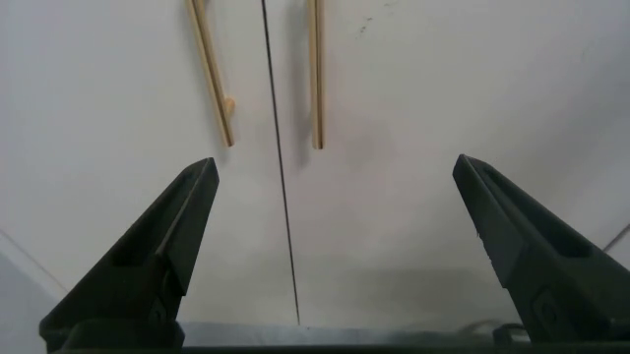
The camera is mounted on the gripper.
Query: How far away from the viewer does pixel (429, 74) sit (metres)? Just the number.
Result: 0.248
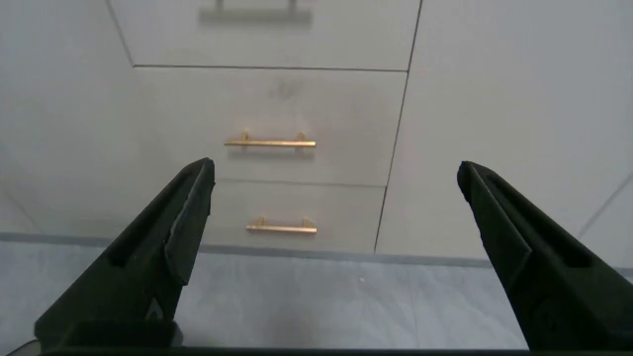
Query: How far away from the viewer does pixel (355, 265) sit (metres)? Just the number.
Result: 0.868
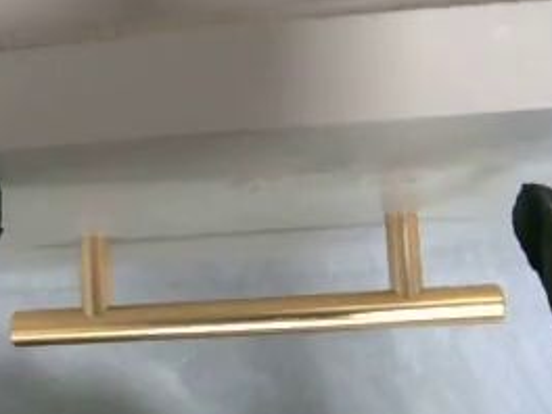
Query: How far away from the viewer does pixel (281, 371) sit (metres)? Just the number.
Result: 0.645
